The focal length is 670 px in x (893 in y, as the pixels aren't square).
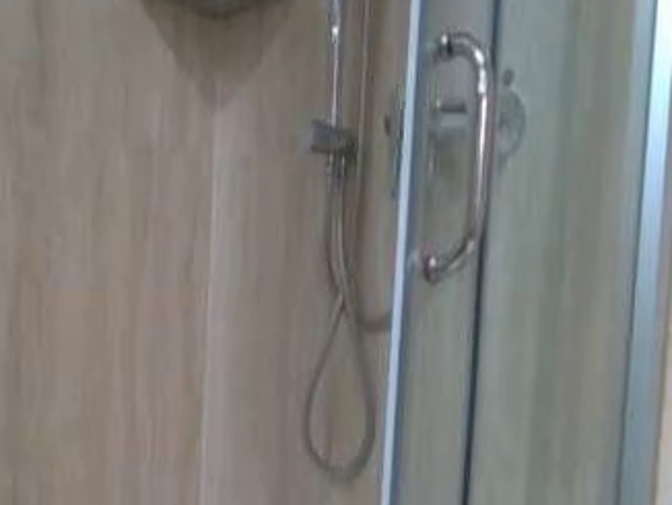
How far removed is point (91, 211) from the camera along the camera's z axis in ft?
4.00

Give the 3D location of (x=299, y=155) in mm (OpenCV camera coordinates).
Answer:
(-71, -131, 1251)

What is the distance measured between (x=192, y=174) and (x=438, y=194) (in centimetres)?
90.2

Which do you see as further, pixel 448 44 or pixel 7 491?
pixel 7 491

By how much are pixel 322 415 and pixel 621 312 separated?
0.49m

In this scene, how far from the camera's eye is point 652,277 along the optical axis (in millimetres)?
812

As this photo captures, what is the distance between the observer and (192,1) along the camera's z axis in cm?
136.7

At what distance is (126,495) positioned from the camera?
123.9 cm

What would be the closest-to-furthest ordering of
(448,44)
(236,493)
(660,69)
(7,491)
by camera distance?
(448,44) < (660,69) < (7,491) < (236,493)

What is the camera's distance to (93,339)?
1.21 meters

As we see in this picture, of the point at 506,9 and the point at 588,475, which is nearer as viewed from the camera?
the point at 506,9

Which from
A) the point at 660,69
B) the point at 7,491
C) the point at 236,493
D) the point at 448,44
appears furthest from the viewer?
the point at 236,493

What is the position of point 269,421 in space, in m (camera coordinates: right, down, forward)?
(-0.126, 0.236, 1.225)

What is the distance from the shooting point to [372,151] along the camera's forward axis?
3.795ft

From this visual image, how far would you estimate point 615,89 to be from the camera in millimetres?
859

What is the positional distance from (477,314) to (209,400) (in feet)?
2.82

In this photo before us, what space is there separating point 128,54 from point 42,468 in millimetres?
617

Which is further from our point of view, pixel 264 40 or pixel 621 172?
pixel 264 40

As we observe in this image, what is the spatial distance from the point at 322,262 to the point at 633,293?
1.692 ft

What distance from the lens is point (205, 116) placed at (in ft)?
4.64

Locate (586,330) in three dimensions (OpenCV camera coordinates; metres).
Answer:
(0.294, 0.074, 0.861)

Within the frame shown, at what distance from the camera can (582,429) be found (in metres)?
0.85

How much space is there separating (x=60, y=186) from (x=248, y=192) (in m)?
0.36
